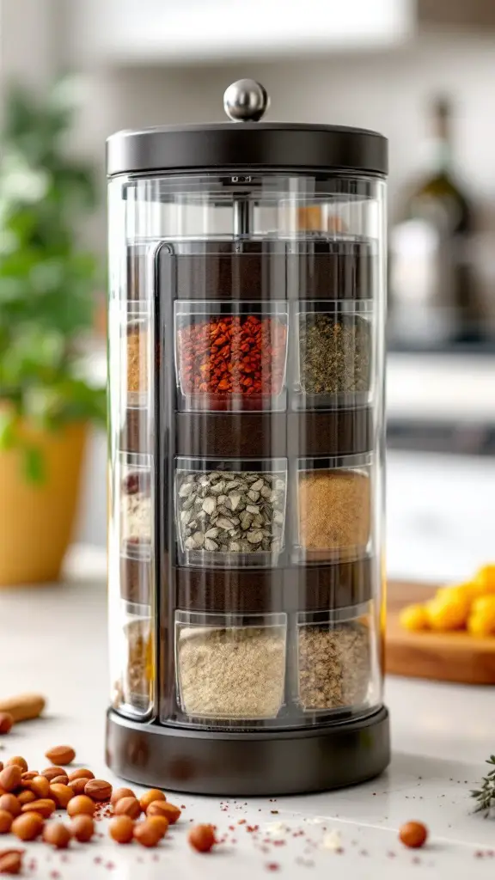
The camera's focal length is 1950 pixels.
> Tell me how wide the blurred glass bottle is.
~8.8 centimeters.
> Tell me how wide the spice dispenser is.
~11.2 centimeters.
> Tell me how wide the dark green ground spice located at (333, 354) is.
~3.4 centimeters.
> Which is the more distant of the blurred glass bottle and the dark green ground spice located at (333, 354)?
The blurred glass bottle.
